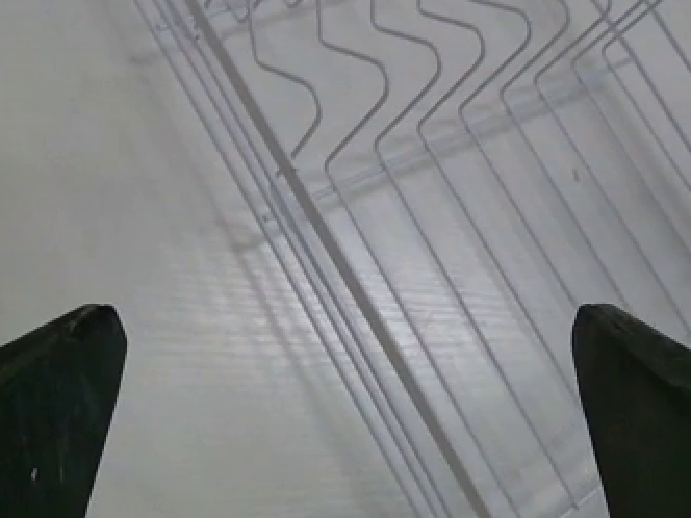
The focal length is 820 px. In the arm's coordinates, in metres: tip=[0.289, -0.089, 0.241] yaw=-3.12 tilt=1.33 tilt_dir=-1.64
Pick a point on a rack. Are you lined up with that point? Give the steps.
Rack: at (456, 63)
Where the gripper would land if lowered straight down: (171, 480)
Offset right in the image ≈ 0.144 m
Offset up in the image ≈ 0.248 m
Image right, in the arm's axes = (cos(yaw), sin(yaw)) = (cos(-3.12), sin(-3.12)) = (-1.000, -0.022)
Image up, in the arm's axes = (-sin(yaw), cos(yaw)) = (0.022, -1.000)
Move = offset right * image right + offset up * image up = 0.144 * (-1.000, -0.022) + 0.248 * (0.022, -1.000) = (-0.139, -0.251) m
Target = tip + move = (0.289, -0.089) + (-0.139, -0.251) = (0.150, -0.340) m
Distance to move = sqrt((-0.139)^2 + (-0.251)^2) = 0.287 m
Lined up (within 0.02 m)? 0.287 >= 0.02, so no
